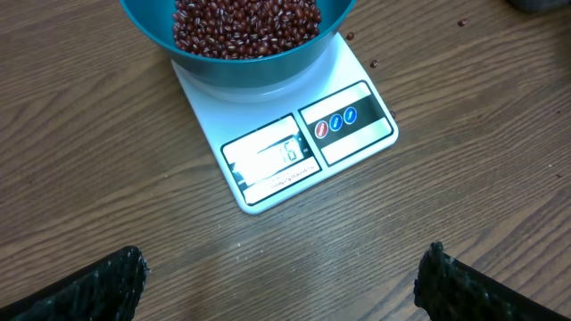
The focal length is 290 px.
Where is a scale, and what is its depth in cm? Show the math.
Location: (292, 129)
Edge pixels: (208, 141), (360, 65)
Size in pixels = √((360 − 208)² + (141 − 65)²) = 170 px
True size ≈ 15.1 cm
Depth = focal length × true size ÷ size in pixels = 290 × 15.1 ÷ 170 = 25.8 cm
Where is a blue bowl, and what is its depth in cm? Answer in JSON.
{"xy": [251, 72], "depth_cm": 18.5}
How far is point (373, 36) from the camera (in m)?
0.30
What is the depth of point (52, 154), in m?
0.26
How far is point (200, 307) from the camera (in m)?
0.22
